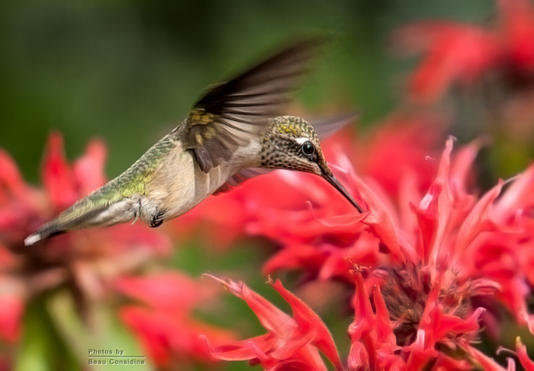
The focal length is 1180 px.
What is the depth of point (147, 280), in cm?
35.2
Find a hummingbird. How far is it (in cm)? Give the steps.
Position in the image: (214, 149)
Edges: (24, 243), (345, 117)
Apparent span = √((345 − 24)² + (243 − 117)²) = 345 px
Physical span ≈ 8.8 cm
Depth = focal length × physical span / apparent span = 1180 × 8.8 / 345 = 30.1 cm
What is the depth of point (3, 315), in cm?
35.3
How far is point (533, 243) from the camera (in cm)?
30.9
